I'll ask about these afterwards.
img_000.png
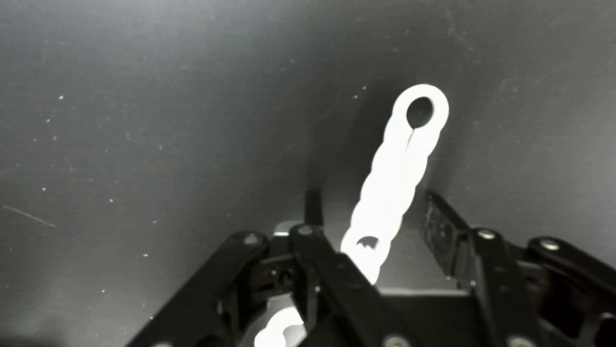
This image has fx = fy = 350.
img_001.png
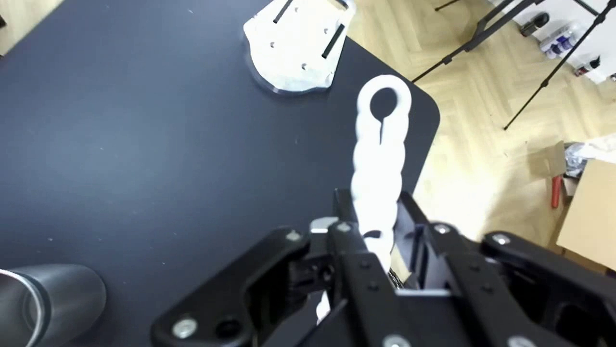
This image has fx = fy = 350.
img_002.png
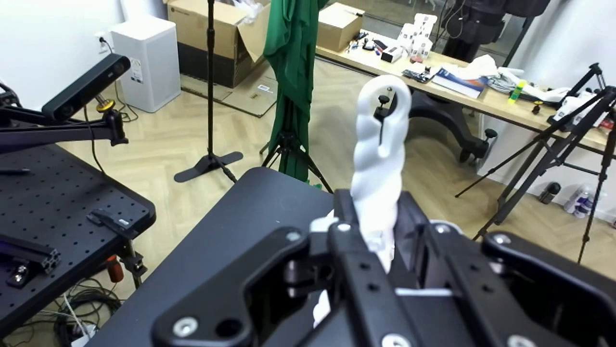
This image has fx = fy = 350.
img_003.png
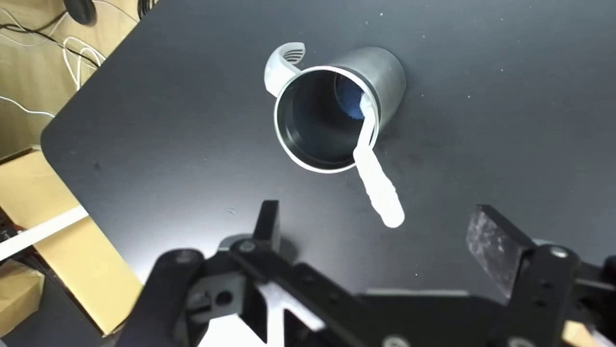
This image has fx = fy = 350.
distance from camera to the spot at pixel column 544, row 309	0.082 m
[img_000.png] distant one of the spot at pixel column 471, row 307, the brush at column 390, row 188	the brush at column 390, row 188
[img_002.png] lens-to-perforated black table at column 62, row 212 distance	0.657 m
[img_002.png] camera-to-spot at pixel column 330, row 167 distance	2.277 m
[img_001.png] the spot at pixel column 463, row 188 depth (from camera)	1.745 m
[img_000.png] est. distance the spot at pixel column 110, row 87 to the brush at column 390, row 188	0.132 m
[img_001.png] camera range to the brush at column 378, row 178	0.163 m
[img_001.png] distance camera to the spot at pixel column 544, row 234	1.858 m
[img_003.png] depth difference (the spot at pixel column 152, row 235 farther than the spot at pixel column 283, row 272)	0.628 m
